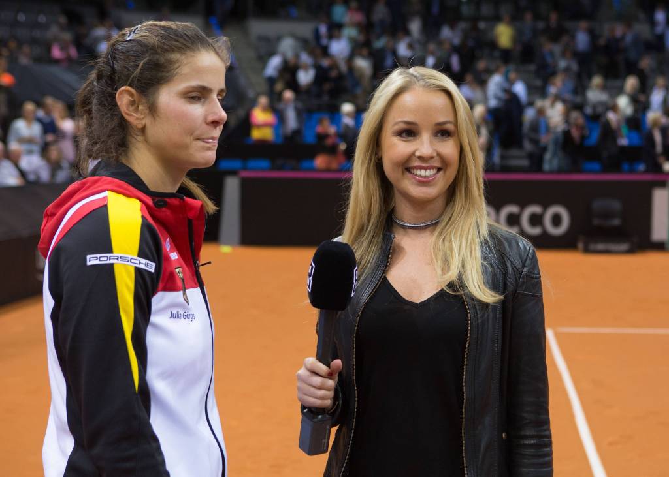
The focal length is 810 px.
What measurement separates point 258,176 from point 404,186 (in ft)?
42.2

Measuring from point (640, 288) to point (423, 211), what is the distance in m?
9.70

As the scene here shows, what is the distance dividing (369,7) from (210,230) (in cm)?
1316

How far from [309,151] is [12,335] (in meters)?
9.94

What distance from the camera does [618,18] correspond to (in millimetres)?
28125

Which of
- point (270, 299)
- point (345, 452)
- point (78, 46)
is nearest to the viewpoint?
point (345, 452)

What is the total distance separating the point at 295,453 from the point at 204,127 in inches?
149

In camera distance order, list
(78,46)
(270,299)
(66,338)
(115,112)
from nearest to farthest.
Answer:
(66,338) < (115,112) < (270,299) < (78,46)

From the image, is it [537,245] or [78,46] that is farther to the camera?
[78,46]

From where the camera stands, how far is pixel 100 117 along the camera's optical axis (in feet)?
7.01

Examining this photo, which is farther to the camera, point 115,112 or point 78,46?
point 78,46

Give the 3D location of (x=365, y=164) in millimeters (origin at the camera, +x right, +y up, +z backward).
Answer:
(109, 262, -2846)

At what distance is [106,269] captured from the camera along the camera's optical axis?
1.78 m

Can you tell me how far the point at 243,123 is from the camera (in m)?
19.4

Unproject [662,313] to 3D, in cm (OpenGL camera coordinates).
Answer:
(402, -92, -991)

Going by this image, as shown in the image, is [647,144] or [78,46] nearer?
[647,144]

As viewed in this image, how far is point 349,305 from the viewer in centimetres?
262

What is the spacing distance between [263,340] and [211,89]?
21.4ft

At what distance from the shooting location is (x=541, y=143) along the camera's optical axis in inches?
726

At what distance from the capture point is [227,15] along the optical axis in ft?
94.1

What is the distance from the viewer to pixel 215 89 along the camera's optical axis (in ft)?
7.04

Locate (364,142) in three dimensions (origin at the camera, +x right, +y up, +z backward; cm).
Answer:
(10, 33, -280)

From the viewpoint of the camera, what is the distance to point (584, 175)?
1528cm
